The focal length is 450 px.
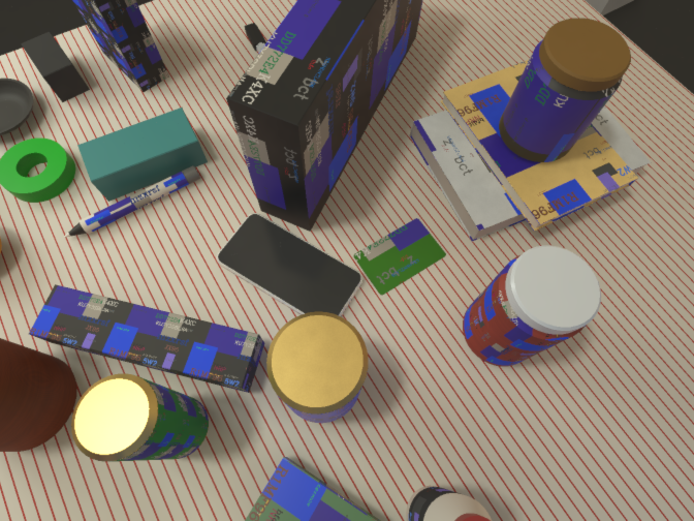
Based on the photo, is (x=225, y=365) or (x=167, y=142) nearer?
(x=225, y=365)

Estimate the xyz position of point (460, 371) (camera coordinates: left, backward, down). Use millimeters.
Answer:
(-109, -432, 107)

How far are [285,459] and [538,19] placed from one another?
64.7 cm

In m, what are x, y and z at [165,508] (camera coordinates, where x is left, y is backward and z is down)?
(0.153, -0.382, 0.209)

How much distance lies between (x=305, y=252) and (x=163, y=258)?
0.148 meters

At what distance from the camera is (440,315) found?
454 millimetres

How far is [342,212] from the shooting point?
1.633 ft

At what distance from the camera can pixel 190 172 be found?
49.5 centimetres

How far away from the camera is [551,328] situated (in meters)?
0.315

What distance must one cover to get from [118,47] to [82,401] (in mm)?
395

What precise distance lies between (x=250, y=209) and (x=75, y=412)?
26.9cm

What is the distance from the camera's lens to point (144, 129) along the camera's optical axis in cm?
48.6

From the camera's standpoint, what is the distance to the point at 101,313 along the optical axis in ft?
1.340

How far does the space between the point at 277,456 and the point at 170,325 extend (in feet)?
0.494

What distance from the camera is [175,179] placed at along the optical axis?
0.491m

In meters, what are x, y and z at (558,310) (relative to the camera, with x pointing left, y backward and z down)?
(-0.150, -0.318, 0.036)

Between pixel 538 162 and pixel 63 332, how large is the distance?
1.616 feet

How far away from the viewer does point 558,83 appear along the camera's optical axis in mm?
390

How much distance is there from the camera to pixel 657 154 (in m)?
0.539
